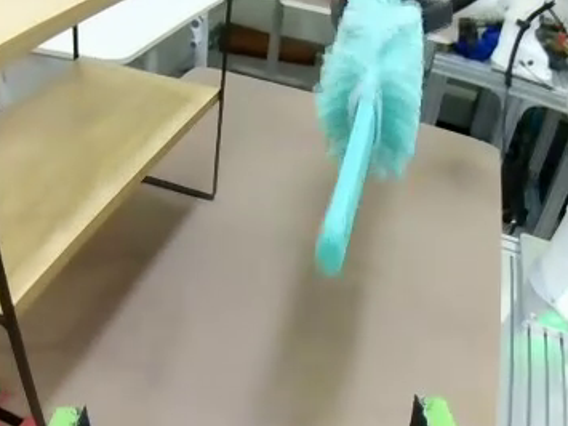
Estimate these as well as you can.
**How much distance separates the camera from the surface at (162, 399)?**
The depth of the surface at (162, 399) is 20.0 inches.

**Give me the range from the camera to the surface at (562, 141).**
The distance between the lens and the surface at (562, 141) is 87.3 inches.

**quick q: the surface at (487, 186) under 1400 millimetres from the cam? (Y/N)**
Y

